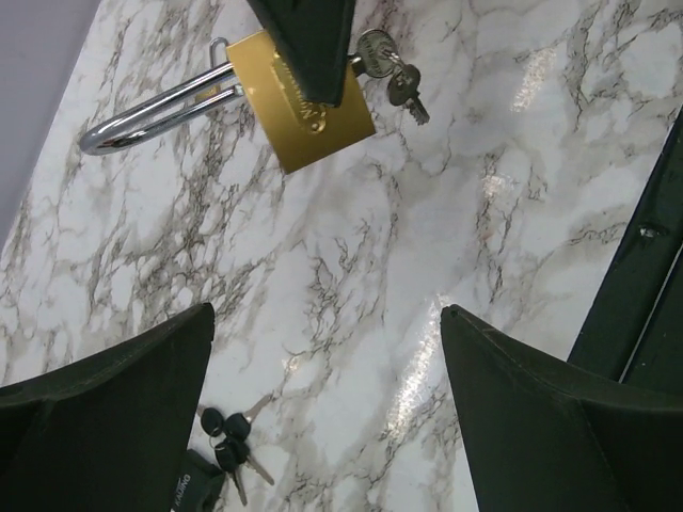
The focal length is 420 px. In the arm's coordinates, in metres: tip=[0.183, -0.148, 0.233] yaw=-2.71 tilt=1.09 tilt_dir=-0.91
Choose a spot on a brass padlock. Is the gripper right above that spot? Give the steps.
Brass padlock: at (304, 130)
Spot straight below the gripper: (440, 324)
Gap right in the image ≈ -0.016 m
Gap up in the image ≈ 0.078 m
Image right, in the arm's axes = (cos(yaw), sin(yaw)) = (cos(-2.71), sin(-2.71)) = (-0.908, -0.418)
Image up, in the arm's axes = (-sin(yaw), cos(yaw)) = (0.418, -0.908)
Move = gap right · image right + gap up · image up = -0.016 · (-0.908, -0.418) + 0.078 · (0.418, -0.908) = (0.047, -0.064) m
New position = tip + move = (0.183, -0.148) + (0.047, -0.064) = (0.230, -0.212) m
Distance to move = √(0.047² + (-0.064)²) = 0.079 m
Lined up (within 0.02 m)? 0.079 ≥ 0.02, so no
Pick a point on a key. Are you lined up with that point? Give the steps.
Key: at (238, 424)
Spot straight below the gripper: (440, 324)
Gap right in the image ≈ -0.200 m
Gap up in the image ≈ -0.096 m
Image right, in the arm's axes = (cos(yaw), sin(yaw)) = (cos(-2.71), sin(-2.71)) = (-0.908, -0.418)
Image up, in the arm's axes = (-sin(yaw), cos(yaw)) = (0.418, -0.908)
Move = gap right · image right + gap up · image up = -0.200 · (-0.908, -0.418) + (-0.096) · (0.418, -0.908) = (0.141, 0.171) m
New position = tip + move = (0.183, -0.148) + (0.141, 0.171) = (0.324, 0.023) m
Distance to move = √(0.141² + 0.171²) = 0.222 m
Lined up (within 0.02 m)? 0.222 ≥ 0.02, so no
